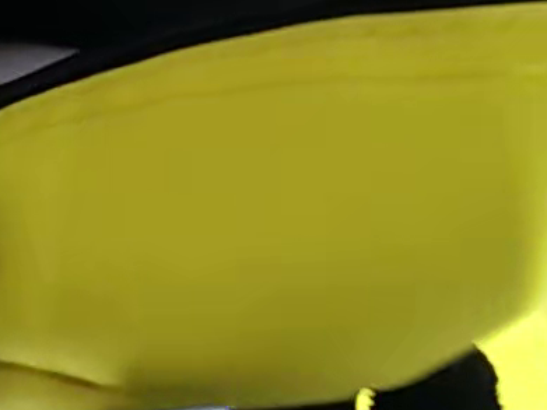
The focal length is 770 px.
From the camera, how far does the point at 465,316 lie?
10.3 centimetres

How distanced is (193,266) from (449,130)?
3.7cm

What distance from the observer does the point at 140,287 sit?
100 millimetres

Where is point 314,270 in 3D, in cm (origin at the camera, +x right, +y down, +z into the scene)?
(0.4, 0.8, 10.0)

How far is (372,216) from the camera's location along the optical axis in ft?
0.33

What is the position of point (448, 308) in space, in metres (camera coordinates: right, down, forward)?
(0.020, 0.013, 0.102)

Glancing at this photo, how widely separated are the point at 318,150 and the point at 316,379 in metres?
0.03

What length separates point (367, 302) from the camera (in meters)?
0.10

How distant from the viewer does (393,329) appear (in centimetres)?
10.1

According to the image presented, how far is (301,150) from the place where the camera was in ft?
0.34

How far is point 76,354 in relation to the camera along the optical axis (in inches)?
3.89

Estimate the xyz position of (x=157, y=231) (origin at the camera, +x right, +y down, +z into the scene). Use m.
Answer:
(-0.015, 0.004, 0.101)

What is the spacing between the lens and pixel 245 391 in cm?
10.0

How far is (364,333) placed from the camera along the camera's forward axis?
10.1 centimetres

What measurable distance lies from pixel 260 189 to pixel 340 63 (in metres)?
0.02

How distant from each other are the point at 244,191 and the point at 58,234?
0.03 metres
